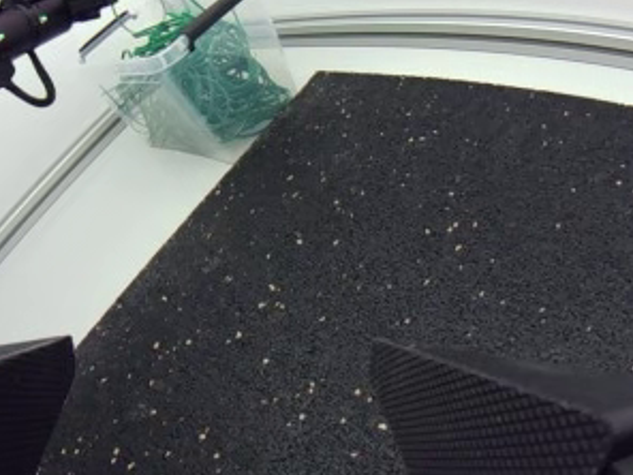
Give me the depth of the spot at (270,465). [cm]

About 31 cm.

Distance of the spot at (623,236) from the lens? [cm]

About 32 cm.

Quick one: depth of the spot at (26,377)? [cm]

About 7 cm.

